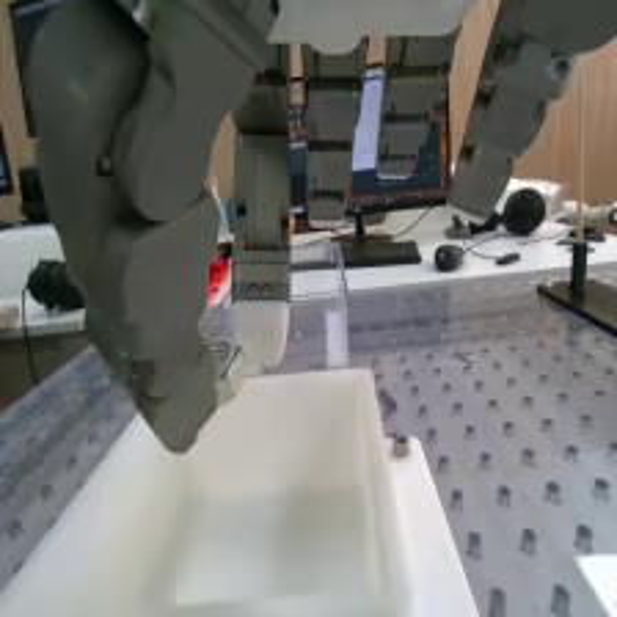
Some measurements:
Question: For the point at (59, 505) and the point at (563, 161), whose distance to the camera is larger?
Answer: point at (563, 161)

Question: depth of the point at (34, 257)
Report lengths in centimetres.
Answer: 112.9

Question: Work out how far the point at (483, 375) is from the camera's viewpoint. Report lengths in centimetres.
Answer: 30.1

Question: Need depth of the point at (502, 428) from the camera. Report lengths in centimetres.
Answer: 24.3

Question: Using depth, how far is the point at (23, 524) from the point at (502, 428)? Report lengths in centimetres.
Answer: 29.1

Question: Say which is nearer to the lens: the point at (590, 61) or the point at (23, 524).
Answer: point at (23, 524)

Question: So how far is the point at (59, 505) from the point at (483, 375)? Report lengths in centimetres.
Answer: 30.2

